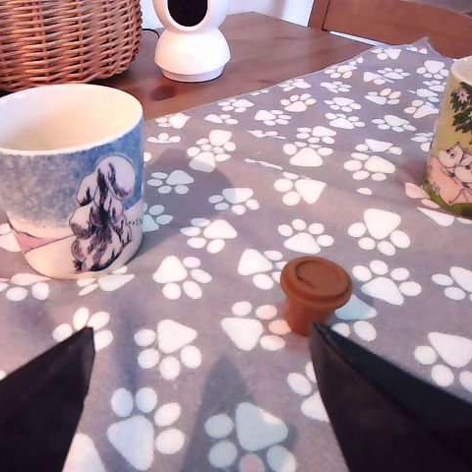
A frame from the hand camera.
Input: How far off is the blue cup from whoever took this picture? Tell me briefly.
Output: Roughly 18.9 cm.
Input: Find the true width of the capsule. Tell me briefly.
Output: Roughly 3.1 cm.
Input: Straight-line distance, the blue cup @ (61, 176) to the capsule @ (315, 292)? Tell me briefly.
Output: About 11.6 cm, straight-line.
